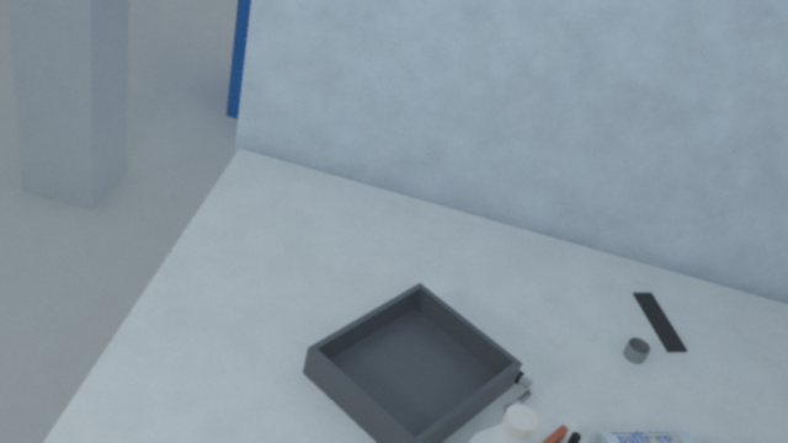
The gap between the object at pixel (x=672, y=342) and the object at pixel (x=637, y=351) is 4 cm.
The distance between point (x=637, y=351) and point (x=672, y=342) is 7 cm.
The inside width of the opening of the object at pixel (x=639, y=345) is 3 cm.
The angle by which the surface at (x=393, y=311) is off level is 88°.
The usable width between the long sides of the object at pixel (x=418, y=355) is 16 cm.
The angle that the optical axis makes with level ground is 37°.
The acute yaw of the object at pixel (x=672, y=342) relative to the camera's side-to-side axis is 78°.
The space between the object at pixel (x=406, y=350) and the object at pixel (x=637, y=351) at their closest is 19 cm.
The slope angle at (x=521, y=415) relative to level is 0°.
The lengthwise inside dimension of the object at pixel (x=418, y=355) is 19 cm.
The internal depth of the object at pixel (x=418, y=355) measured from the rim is 4 cm.
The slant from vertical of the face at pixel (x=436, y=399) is 90°.
